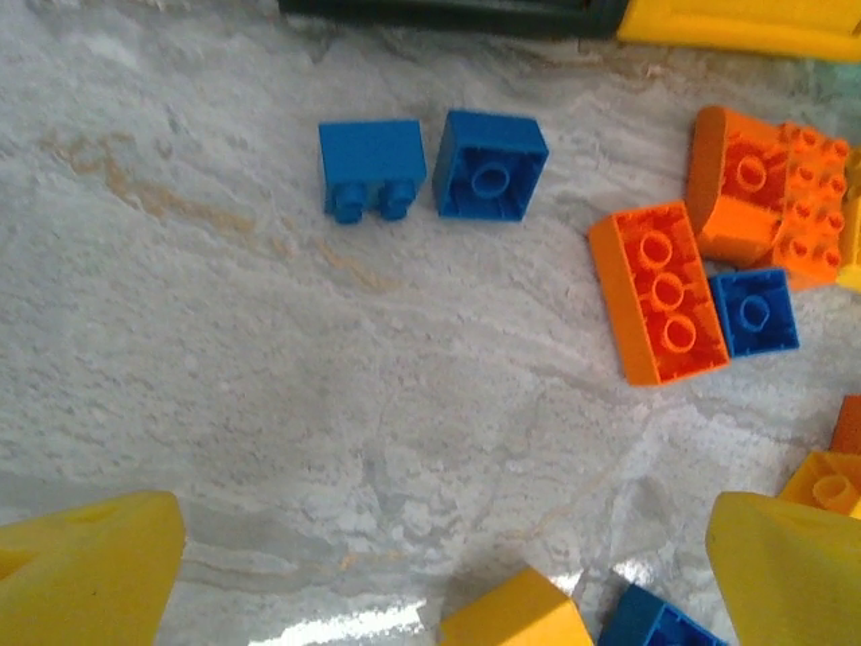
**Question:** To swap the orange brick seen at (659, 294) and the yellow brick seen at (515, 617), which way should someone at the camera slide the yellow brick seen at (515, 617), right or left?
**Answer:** right

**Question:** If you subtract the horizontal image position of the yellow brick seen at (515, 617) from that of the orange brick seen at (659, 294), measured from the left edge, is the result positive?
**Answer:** yes

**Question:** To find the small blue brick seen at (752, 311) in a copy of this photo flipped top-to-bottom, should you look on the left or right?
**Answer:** right

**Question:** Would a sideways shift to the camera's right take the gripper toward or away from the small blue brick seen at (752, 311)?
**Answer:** toward

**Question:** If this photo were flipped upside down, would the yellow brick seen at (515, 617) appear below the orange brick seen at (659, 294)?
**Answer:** no

